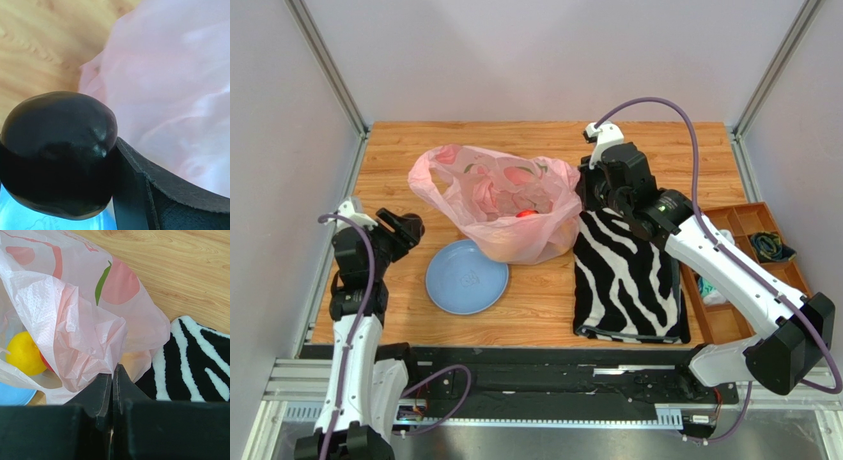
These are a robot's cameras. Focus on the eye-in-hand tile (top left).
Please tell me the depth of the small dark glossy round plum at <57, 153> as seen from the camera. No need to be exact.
The small dark glossy round plum at <57, 153> sits about 11 centimeters away.
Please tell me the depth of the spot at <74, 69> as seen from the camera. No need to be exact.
The spot at <74, 69> sits about 39 centimeters away.
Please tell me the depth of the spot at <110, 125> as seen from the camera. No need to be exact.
The spot at <110, 125> sits about 12 centimeters away.
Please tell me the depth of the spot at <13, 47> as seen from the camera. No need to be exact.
The spot at <13, 47> sits about 32 centimeters away.
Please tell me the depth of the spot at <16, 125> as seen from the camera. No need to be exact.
The spot at <16, 125> sits about 11 centimeters away.
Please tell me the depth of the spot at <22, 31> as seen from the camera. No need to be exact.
The spot at <22, 31> sits about 34 centimeters away.
